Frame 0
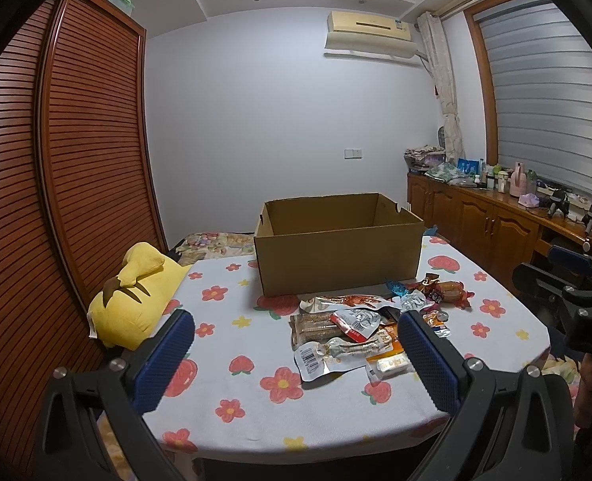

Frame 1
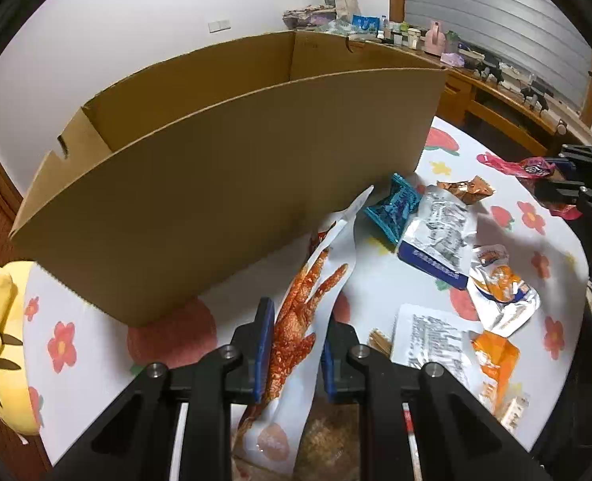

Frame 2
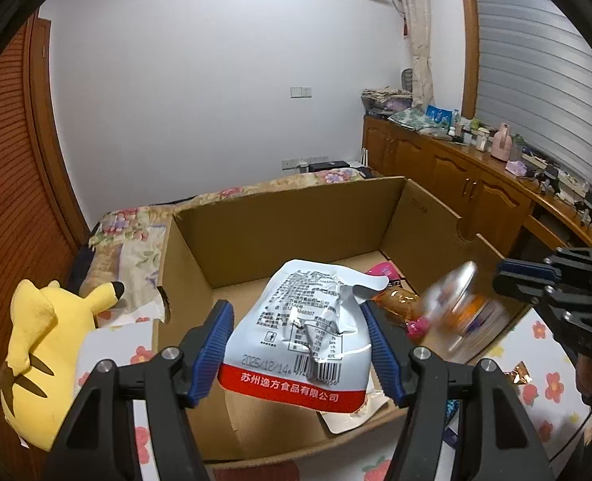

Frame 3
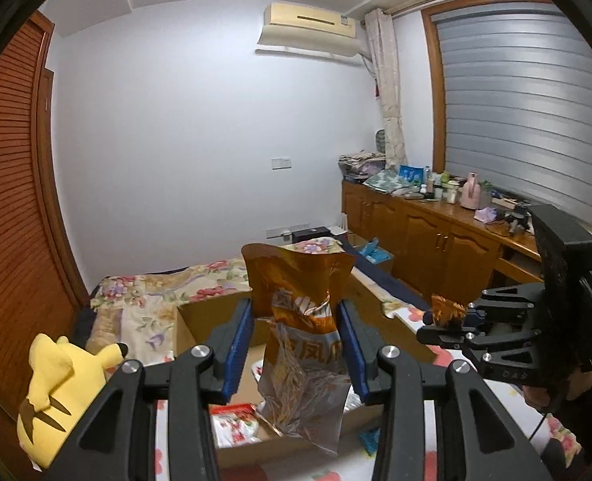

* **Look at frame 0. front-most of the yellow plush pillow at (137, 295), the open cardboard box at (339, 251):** The open cardboard box
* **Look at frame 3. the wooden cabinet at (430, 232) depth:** 1385 mm
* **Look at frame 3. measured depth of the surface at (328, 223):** 2370 mm
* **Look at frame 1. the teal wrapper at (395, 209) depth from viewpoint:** 185 mm
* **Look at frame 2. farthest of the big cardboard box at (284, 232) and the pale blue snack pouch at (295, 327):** The big cardboard box
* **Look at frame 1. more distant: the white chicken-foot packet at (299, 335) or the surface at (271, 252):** The surface at (271, 252)
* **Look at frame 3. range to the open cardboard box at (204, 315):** 360 mm
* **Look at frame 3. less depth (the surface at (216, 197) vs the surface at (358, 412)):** The surface at (358, 412)
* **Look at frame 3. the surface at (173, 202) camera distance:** 1719 mm
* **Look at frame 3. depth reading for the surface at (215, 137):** 1672 mm
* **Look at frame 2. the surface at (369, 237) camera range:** 348 mm
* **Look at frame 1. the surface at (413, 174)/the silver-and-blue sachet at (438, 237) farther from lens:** The surface at (413, 174)
